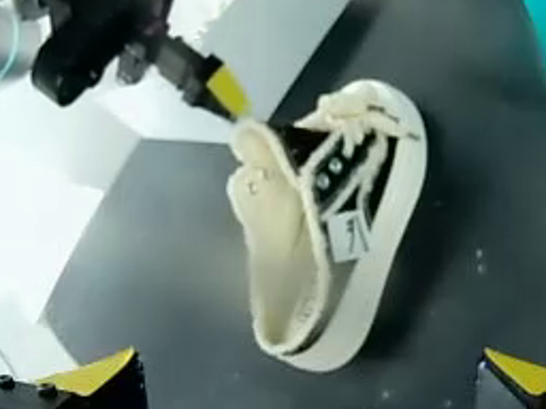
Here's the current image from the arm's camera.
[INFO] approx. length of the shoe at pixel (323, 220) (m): 0.21
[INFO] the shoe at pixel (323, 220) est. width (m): 0.13
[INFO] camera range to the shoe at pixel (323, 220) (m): 0.30
